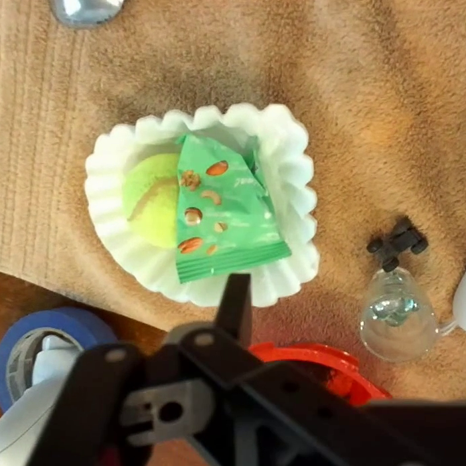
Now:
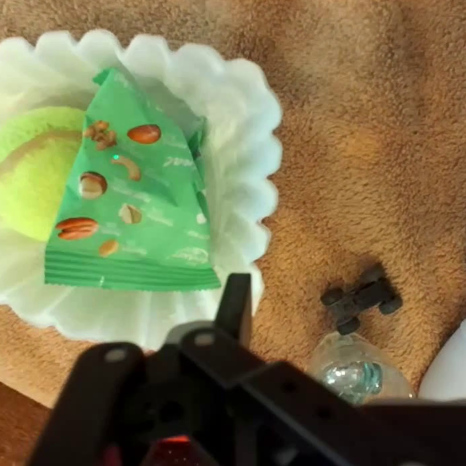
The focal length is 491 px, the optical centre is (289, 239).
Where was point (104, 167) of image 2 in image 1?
[197, 202]
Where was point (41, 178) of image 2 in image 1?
[161, 213]
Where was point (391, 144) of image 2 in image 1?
[399, 129]
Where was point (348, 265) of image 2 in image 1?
[384, 220]
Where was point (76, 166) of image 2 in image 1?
[180, 206]
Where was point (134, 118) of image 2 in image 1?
[208, 161]
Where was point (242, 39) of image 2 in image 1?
[270, 70]
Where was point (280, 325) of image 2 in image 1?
[341, 269]
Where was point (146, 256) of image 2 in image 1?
[237, 247]
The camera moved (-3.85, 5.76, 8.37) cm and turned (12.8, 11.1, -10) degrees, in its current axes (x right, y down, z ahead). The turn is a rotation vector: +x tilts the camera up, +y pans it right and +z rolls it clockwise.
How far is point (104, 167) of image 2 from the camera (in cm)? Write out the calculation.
Same point in image 1: (197, 202)
Lens distortion: small
With the camera's turn undone = (197, 202) rotated by (-12.8, -11.1, 10) degrees = (92, 288)
Shift in y = 288 - 167 = 121 px
Pixels from centre = 288 - 239 = 49 px
Depth = (focal length * move down - pixels from centre * move ahead) / shift = (491 * 5.76 - 49 * 8.37) / 121 = (2828.16 - 410.13) / 121 = 2418.03 / 121 = 20.0 cm
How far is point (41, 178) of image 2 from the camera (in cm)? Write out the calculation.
Same point in image 1: (161, 213)
Lens distortion: small
With the camera's turn undone = (161, 213) rotated by (-12.8, -11.1, 10) degrees = (48, 293)
Shift in y = 293 - 178 = 115 px
Pixels from centre = 293 - 239 = 54 px
Depth = (focal length * move down - pixels from centre * move ahead) / shift = (491 * 5.76 - 54 * 8.37) / 115 = (2828.16 - 451.98) / 115 = 2376.18 / 115 = 20.7 cm
